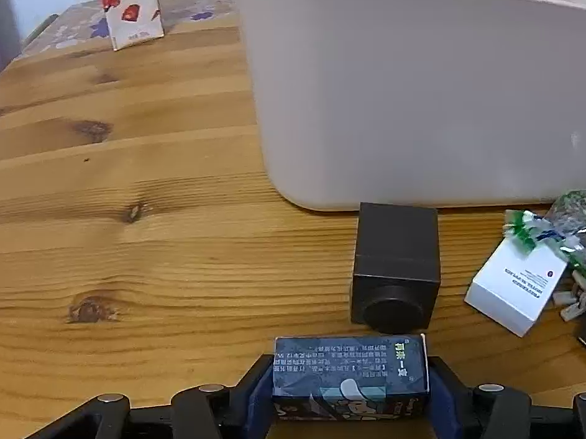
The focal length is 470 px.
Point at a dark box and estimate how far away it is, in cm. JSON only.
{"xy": [323, 377], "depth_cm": 14.0}
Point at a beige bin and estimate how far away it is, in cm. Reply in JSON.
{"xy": [430, 64], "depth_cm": 16.1}
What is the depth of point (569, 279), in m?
0.206
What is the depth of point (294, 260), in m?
0.214
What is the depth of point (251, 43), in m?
0.165
